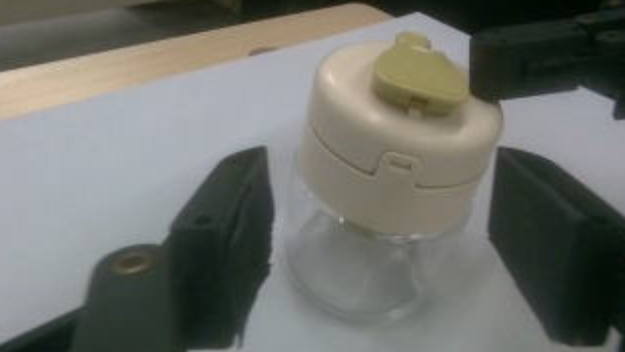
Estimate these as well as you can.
grip width for the cream plastic lid at (400,139): 7 centimeters.
